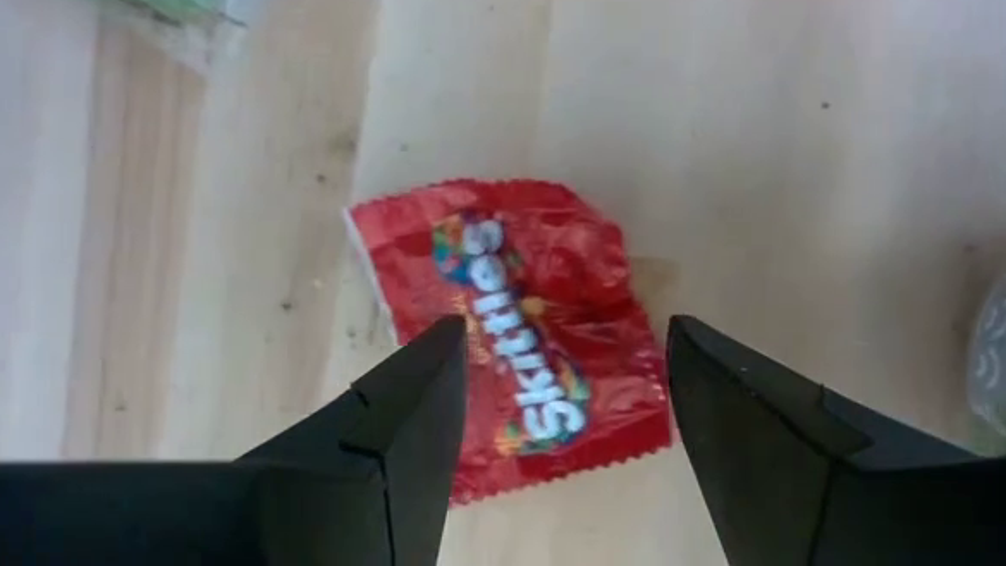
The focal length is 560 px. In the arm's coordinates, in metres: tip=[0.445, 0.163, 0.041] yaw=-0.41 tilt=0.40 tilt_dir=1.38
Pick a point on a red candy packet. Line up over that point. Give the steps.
Red candy packet: at (494, 250)
Going straight down, the gripper lands at: (583, 333)
Error right in the image: about -0.021 m
Error up in the image: about 0.020 m
Image right, in the arm's axes = (cos(yaw), sin(yaw)) = (cos(-0.41), sin(-0.41)) = (0.917, -0.399)
Image up, in the arm's axes = (-sin(yaw), cos(yaw)) = (0.399, 0.917)
Move = error right * image right + error up * image up = -0.021 * (0.917, -0.399) + 0.020 * (0.399, 0.917) = (-0.011, 0.027) m
New position = tip + move = (0.445, 0.163) + (-0.011, 0.027) = (0.434, 0.190) m
Length of the move = sqrt((-0.011)^2 + 0.027^2) = 0.029 m
Lined up before the move (within 0.02 m)? 0.029 >= 0.02, so no
